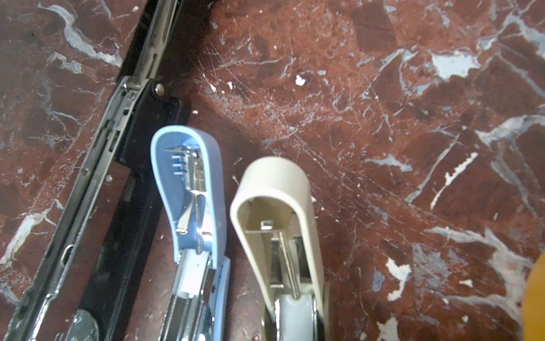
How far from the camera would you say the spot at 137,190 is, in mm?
157mm.

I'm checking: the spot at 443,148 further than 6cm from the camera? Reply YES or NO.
YES.

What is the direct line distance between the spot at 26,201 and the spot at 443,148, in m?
0.253m.

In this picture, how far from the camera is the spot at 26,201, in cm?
19.6cm.

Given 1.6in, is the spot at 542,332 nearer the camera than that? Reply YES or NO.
NO.

